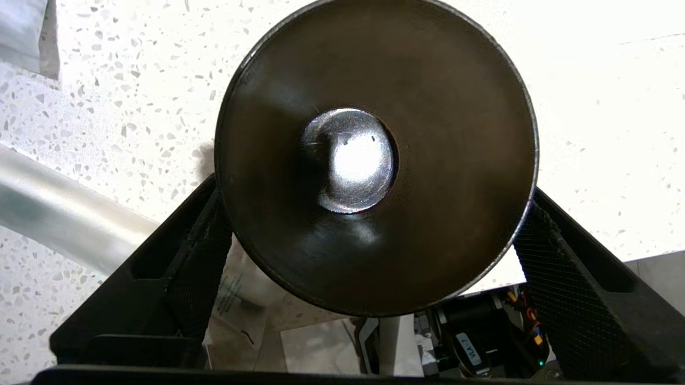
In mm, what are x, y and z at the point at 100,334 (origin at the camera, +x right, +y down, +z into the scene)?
(-42, 24, 60)

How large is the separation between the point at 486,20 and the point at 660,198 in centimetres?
14.8

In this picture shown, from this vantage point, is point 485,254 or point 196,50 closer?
point 485,254

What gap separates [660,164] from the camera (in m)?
0.20

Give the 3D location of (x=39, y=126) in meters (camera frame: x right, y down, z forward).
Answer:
(-0.158, -0.036, 0.180)

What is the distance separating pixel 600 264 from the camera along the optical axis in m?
0.08

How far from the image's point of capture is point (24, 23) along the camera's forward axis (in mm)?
160

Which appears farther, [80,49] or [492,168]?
[80,49]

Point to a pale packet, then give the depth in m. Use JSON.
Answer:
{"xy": [235, 291], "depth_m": 0.181}

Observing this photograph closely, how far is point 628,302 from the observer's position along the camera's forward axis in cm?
6.7

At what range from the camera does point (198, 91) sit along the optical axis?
0.18 m

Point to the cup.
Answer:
[375, 155]

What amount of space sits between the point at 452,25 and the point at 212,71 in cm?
14.4

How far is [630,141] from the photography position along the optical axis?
0.20 metres

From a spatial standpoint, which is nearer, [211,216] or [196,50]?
[211,216]

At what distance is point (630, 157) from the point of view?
20.1cm

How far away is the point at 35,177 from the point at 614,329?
9.23 inches

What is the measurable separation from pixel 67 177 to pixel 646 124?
32.3 cm

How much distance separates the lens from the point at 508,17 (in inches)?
7.57
